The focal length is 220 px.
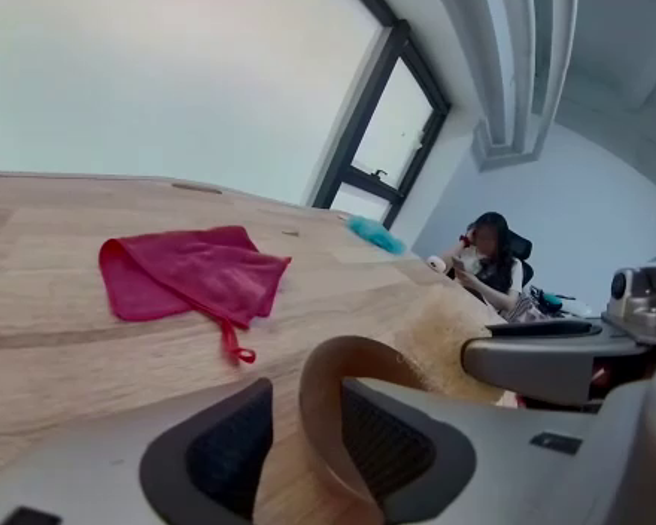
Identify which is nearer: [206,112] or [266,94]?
[206,112]

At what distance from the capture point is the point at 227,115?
0.674 m

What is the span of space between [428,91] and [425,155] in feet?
1.620

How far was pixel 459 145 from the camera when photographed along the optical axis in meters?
1.486

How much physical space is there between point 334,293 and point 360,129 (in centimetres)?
102.9

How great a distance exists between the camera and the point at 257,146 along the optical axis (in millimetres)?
830

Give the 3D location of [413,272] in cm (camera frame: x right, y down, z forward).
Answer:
(22.7, 2.5, 58.4)

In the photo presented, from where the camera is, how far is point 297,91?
0.798m

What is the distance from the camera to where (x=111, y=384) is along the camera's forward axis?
89 millimetres

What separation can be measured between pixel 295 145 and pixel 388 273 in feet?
2.551

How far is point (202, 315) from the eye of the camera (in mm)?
172

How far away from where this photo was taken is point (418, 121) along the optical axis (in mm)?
1427

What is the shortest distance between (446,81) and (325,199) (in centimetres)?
116.9

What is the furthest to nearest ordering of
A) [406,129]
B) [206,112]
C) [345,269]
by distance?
[406,129], [206,112], [345,269]

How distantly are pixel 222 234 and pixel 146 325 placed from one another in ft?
0.481

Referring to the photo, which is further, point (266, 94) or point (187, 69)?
point (266, 94)

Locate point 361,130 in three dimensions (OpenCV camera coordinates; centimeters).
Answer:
(18.1, -66.9, 105.1)

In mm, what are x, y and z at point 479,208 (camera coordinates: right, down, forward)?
(1637, -579, 2193)

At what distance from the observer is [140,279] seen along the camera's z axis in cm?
16.0

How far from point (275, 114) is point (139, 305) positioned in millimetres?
915

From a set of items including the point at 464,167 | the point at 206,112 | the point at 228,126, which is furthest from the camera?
the point at 464,167

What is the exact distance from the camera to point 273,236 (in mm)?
387

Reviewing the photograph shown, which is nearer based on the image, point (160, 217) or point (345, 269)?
point (160, 217)
